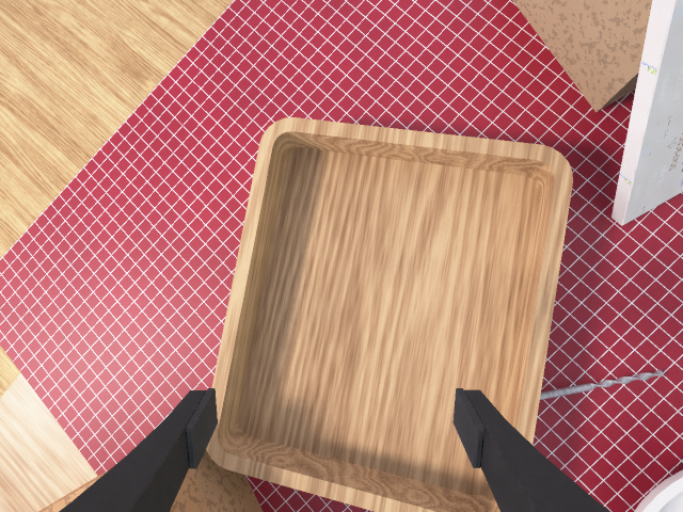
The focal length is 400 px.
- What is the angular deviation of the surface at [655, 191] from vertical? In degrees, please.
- ~31°
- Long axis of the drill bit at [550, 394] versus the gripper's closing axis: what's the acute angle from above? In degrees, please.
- ~14°
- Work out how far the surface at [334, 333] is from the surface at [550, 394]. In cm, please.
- ~12cm
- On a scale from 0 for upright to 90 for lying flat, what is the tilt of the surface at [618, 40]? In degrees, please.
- ~0°
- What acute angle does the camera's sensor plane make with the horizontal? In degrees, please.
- ~11°
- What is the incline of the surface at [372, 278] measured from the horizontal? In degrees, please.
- ~0°
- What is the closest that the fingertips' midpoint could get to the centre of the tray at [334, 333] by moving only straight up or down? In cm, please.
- ~2cm
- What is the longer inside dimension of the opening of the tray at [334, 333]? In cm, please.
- ~17cm
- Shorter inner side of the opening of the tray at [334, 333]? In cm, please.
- ~14cm
